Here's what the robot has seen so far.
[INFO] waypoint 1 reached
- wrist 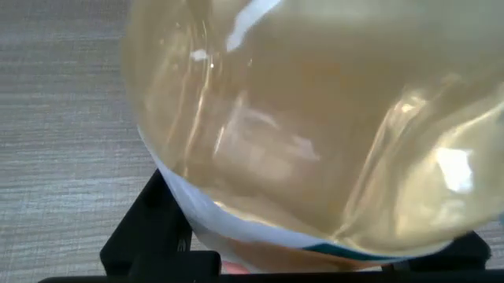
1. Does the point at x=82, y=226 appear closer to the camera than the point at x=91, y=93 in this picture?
Yes.
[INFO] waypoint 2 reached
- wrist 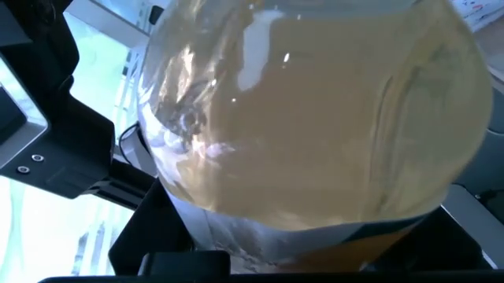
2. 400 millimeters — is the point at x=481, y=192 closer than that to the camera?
No.
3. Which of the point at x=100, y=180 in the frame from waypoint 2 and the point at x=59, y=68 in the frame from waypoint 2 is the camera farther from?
When the point at x=100, y=180 in the frame from waypoint 2 and the point at x=59, y=68 in the frame from waypoint 2 are compared by camera distance, the farther is the point at x=100, y=180 in the frame from waypoint 2.
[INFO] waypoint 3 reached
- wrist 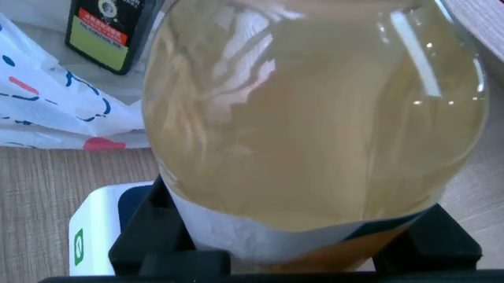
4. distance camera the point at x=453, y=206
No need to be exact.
From the viewpoint of this photo, the point at x=453, y=206 is 346 millimeters away.
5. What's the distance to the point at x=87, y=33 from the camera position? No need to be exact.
The camera is separated from the point at x=87, y=33 by 229 millimeters.
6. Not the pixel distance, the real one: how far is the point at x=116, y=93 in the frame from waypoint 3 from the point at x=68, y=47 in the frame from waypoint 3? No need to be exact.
The distance from the point at x=116, y=93 in the frame from waypoint 3 to the point at x=68, y=47 in the frame from waypoint 3 is 65 millimeters.
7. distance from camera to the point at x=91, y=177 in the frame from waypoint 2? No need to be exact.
From where the picture was taken, the point at x=91, y=177 in the frame from waypoint 2 is about 231 millimeters away.
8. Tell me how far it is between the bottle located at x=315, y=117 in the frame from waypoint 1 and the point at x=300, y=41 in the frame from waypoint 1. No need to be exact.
Between the bottle located at x=315, y=117 in the frame from waypoint 1 and the point at x=300, y=41 in the frame from waypoint 1, the distance is 67 millimeters.
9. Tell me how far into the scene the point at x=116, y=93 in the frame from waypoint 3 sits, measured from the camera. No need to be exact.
Relative to the camera, the point at x=116, y=93 in the frame from waypoint 3 sits at a depth of 236 millimeters.
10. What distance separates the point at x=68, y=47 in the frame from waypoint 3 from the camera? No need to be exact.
The camera is separated from the point at x=68, y=47 in the frame from waypoint 3 by 239 millimeters.
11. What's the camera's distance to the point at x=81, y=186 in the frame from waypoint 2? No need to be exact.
The point at x=81, y=186 in the frame from waypoint 2 lies at roughly 236 millimeters from the camera.
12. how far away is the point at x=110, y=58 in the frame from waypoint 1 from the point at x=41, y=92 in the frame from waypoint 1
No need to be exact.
Between the point at x=41, y=92 in the frame from waypoint 1 and the point at x=110, y=58 in the frame from waypoint 1, the distance is 53 millimeters.
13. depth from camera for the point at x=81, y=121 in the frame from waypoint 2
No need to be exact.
Seen from the camera, the point at x=81, y=121 in the frame from waypoint 2 lies at a depth of 208 millimeters.
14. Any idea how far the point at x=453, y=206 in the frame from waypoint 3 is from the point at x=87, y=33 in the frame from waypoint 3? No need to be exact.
The straight-line distance between the point at x=453, y=206 in the frame from waypoint 3 and the point at x=87, y=33 in the frame from waypoint 3 is 482 millimeters.
